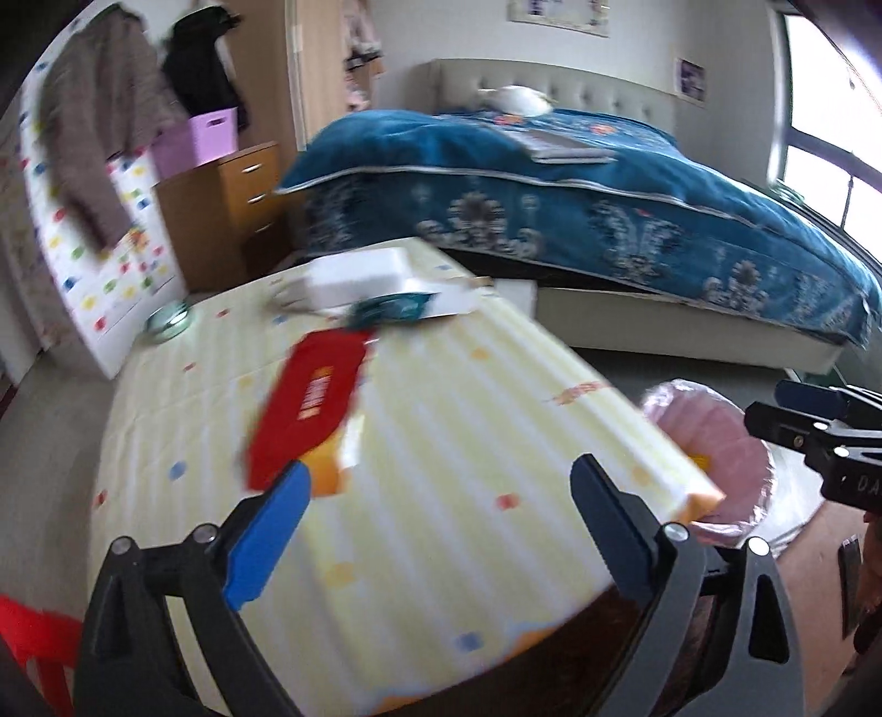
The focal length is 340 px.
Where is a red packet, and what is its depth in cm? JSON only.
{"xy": [307, 407], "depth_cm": 22.4}
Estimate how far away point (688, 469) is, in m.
0.186
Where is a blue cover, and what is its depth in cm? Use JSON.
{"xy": [654, 220], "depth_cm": 46.7}
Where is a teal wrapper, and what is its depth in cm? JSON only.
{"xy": [396, 307], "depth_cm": 28.6}
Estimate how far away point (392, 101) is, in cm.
186.5
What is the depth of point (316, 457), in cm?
19.0
